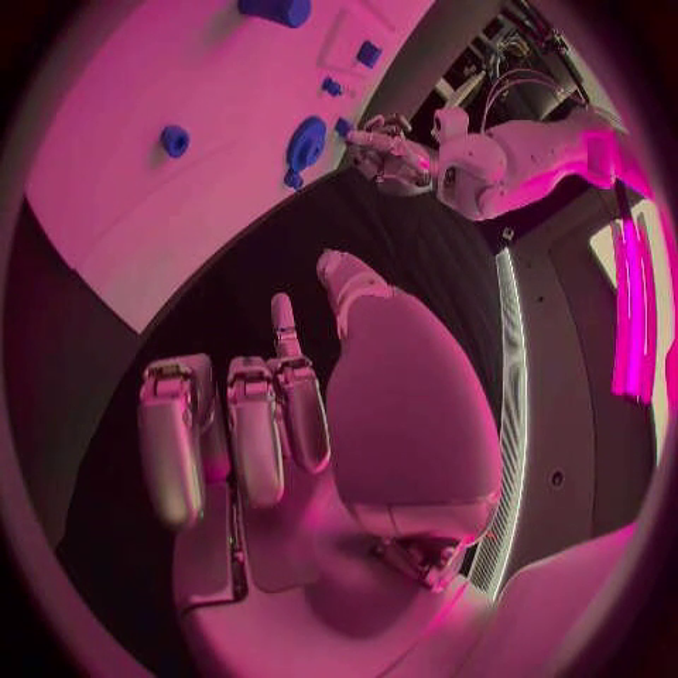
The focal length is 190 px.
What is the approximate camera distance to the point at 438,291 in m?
1.00

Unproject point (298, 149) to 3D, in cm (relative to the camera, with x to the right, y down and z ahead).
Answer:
(-4.0, -17.2, 17.2)

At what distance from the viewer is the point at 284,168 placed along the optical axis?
19.6 centimetres

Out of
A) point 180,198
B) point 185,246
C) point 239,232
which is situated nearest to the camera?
point 180,198

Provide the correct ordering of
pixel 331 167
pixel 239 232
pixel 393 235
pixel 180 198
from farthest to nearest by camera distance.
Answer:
pixel 393 235 → pixel 331 167 → pixel 239 232 → pixel 180 198

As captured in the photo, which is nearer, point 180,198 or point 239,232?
point 180,198

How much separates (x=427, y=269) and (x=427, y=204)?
0.65 m

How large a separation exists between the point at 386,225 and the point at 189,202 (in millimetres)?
1001

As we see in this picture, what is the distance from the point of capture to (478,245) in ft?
5.19

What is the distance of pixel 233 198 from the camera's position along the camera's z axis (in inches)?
6.22

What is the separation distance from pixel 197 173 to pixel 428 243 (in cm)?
129.6

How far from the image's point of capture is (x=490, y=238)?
184.7cm

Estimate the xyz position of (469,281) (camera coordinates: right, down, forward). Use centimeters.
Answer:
(105.7, -35.4, 123.1)

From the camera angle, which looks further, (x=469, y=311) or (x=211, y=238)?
(x=469, y=311)

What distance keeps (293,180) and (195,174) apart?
0.14 m

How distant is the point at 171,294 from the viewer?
0.16 meters

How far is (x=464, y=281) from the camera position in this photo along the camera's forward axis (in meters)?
1.19

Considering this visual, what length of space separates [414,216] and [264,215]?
3.933 feet

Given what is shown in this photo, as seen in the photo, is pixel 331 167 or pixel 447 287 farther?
pixel 447 287

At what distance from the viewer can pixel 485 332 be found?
45.26 inches

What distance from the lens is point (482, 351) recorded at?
1.07 metres

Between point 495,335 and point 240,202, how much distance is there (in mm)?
1764

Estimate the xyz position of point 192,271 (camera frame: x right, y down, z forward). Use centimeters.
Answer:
(-15.7, -5.9, 17.1)
